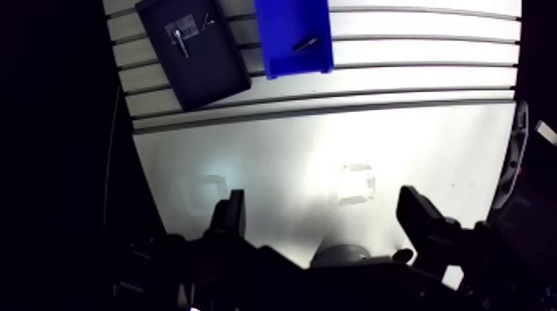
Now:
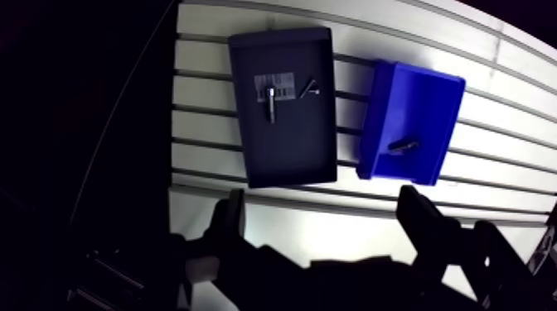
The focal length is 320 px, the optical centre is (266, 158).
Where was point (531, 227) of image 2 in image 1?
[494, 103]
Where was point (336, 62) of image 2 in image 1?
out of view
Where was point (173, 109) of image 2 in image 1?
[119, 70]
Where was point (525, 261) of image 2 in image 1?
[502, 144]
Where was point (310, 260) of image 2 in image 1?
[262, 169]
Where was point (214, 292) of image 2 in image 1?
[194, 220]
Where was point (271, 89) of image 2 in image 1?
[176, 32]
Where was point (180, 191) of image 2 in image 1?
[141, 133]
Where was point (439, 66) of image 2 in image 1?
out of view
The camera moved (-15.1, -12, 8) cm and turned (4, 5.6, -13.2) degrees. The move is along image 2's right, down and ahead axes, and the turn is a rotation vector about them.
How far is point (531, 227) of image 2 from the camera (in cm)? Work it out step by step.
Match in image 1: (494, 103)
Lens distortion: too large to triangulate
Estimated depth ≈ 49.9 cm
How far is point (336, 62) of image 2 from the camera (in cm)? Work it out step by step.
Match in image 1: out of view, so can't triangulate
Estimated depth ≈ 40.0 cm
